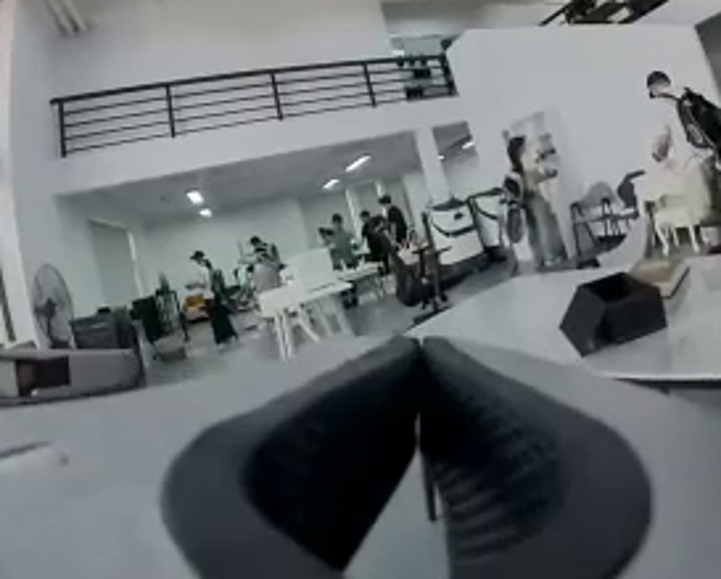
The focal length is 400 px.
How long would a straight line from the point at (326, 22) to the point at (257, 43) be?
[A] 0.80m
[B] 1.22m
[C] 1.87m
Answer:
[B]
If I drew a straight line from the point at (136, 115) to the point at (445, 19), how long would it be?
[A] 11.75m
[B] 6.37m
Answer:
[B]
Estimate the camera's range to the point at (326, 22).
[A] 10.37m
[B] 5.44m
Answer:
[B]
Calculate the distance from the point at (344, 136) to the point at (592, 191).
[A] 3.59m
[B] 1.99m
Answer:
[A]
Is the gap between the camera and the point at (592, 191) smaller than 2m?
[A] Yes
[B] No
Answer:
[B]
